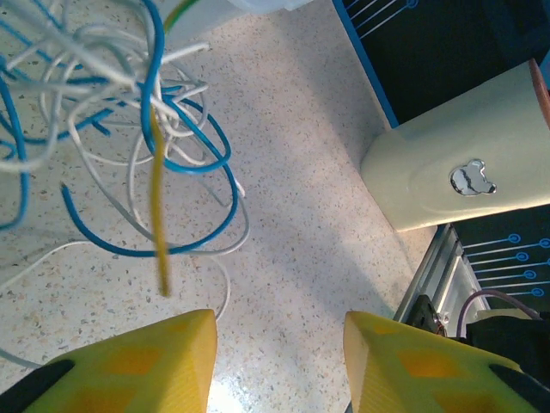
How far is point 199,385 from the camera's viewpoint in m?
0.078

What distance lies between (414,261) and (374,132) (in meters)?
0.201

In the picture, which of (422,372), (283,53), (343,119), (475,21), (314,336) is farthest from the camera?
(475,21)

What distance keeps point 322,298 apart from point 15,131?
27.2cm

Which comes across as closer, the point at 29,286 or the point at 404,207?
the point at 29,286

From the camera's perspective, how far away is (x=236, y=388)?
0.239 meters

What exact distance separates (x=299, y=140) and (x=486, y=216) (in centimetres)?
41.2

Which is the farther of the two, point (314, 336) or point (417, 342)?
point (314, 336)

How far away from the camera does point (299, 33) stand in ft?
1.419

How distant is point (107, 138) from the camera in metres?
0.224

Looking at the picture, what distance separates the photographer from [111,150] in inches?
8.80

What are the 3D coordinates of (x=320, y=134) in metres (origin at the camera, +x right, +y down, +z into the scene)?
(0.054, -0.085, 0.402)

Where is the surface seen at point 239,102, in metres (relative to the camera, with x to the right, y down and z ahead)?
(-0.034, -0.099, 0.321)

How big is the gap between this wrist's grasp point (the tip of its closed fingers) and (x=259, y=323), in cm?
18.5

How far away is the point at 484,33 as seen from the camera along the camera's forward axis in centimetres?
48.5

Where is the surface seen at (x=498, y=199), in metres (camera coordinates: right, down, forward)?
(0.246, -0.008, 0.365)

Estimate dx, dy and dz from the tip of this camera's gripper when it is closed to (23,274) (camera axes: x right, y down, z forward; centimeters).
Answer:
(-13.3, 0.2, 8.0)

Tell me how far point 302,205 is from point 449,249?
0.379 meters

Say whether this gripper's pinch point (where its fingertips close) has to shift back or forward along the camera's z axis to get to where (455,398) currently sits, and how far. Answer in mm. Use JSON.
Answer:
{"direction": "back", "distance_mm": 36}

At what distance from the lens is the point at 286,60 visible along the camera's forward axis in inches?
15.54

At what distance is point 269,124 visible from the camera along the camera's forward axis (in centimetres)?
34.3

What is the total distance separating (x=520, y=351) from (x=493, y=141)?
0.198 m

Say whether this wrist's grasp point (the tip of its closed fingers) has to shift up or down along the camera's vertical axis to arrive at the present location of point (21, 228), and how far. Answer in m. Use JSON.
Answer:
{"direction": "up", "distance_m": 0.022}

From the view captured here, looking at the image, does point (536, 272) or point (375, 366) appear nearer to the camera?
point (375, 366)

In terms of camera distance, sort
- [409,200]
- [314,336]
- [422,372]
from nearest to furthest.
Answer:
[422,372]
[314,336]
[409,200]

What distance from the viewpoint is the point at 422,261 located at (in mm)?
500

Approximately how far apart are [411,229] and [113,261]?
0.384 m
